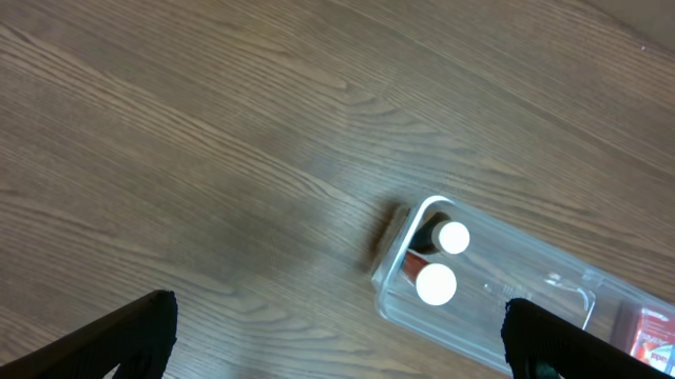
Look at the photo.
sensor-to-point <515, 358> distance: 3.5 inches
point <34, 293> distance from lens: 14.8 inches
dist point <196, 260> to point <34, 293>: 7.0 inches
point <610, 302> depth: 17.9 inches
